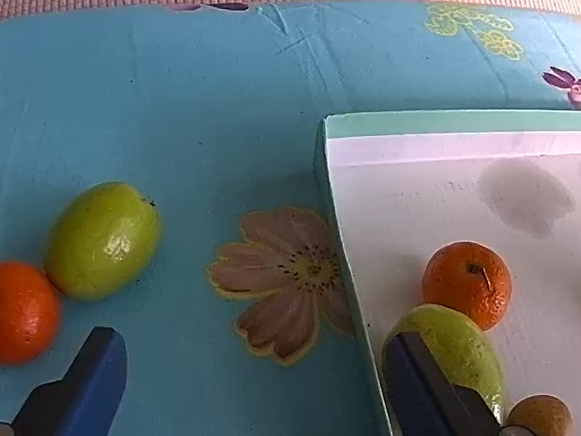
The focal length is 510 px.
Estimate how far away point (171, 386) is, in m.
0.174
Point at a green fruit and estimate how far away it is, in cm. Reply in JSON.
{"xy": [107, 233], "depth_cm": 18.2}
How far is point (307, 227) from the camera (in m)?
0.224
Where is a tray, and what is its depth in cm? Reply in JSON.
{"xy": [578, 196], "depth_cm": 23.9}
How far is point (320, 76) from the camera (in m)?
0.285
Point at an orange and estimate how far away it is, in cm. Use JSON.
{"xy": [11, 304], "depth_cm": 16.2}
